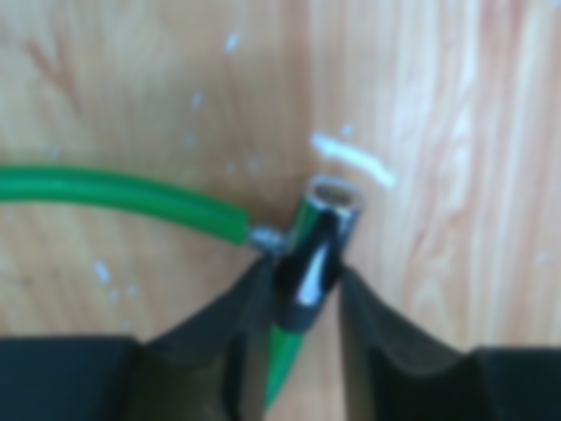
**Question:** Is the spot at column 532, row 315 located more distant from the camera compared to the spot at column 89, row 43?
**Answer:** Yes

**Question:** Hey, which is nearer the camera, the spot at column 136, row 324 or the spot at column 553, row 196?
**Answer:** The spot at column 553, row 196

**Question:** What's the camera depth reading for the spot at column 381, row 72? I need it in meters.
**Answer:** About 0.132 m

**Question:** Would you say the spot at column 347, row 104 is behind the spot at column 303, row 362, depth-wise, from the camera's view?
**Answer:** No

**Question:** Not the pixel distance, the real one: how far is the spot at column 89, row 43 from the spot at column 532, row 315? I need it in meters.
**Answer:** About 0.195 m

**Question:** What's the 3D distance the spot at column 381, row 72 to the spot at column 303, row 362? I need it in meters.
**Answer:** About 0.126 m

